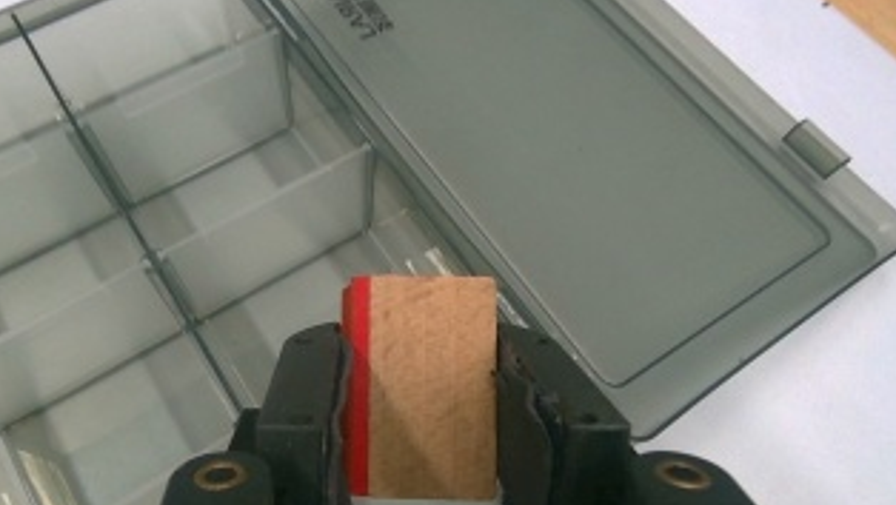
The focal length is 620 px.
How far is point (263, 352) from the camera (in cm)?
18.4
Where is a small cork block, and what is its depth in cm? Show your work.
Location: (418, 323)
Endpoints: (419, 278), (419, 497)
Size in pixels = 497 − 278 = 219 px
Physical size ≈ 3.0 cm
Depth = focal length × physical size / size in pixels = 620 × 3.0 / 219 = 8.5 cm
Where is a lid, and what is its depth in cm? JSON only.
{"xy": [669, 215], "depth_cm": 20.0}
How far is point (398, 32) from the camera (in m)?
0.217
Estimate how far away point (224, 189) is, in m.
0.205
